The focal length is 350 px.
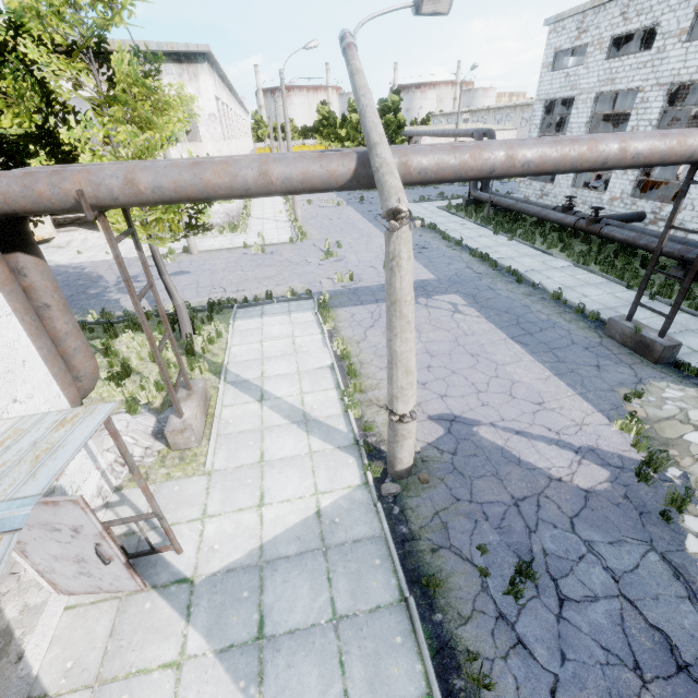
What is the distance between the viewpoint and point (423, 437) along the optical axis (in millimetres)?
7516

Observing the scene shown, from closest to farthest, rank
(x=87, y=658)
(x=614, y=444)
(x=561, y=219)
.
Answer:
(x=87, y=658) < (x=614, y=444) < (x=561, y=219)

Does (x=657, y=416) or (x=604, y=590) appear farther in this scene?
(x=657, y=416)

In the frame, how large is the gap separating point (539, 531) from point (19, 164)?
46.9 feet

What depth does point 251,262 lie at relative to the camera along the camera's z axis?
18.4 meters

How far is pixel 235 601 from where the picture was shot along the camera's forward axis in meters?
5.03

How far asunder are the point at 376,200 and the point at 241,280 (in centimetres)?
2128

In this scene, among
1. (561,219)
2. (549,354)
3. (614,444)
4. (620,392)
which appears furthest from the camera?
(561,219)

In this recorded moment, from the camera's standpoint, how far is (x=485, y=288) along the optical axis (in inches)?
558

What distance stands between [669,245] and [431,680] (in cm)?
1737

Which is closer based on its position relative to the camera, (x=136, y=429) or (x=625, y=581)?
(x=625, y=581)

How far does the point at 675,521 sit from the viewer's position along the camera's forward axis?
5.71 m

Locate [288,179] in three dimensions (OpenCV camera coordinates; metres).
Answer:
(-0.93, -2.60, 5.34)

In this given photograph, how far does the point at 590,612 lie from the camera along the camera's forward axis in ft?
15.5

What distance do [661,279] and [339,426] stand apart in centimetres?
1504

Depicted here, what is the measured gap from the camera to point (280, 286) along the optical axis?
15.3 meters

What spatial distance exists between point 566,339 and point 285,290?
34.5ft

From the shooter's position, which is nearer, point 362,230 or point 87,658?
point 87,658

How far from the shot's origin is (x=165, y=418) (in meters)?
8.38

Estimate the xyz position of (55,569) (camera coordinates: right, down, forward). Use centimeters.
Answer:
(-397, 298, 471)

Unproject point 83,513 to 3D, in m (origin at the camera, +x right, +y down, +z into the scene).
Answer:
(-3.11, 1.92, 4.09)

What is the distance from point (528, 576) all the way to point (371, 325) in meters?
8.19

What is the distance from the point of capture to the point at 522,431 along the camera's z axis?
24.8ft
